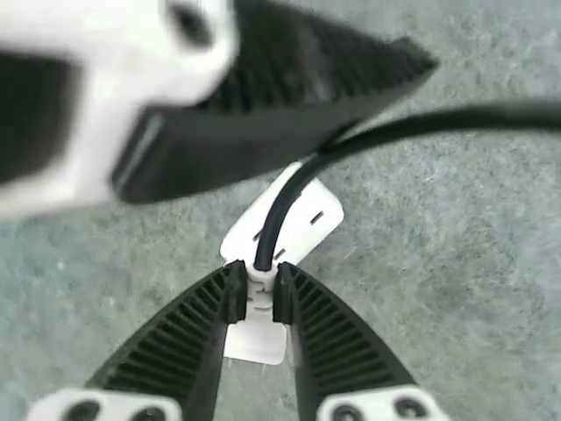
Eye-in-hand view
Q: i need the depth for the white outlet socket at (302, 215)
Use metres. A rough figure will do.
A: 0.16 metres.
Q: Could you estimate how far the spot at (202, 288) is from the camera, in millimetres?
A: 112 millimetres.
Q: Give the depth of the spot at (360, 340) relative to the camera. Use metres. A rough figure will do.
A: 0.09 metres.
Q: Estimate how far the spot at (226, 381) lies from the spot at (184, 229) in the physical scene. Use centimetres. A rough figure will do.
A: 8 centimetres.
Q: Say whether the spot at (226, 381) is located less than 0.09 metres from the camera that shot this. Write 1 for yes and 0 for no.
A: 0
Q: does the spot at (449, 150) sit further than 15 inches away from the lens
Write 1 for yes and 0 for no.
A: 0
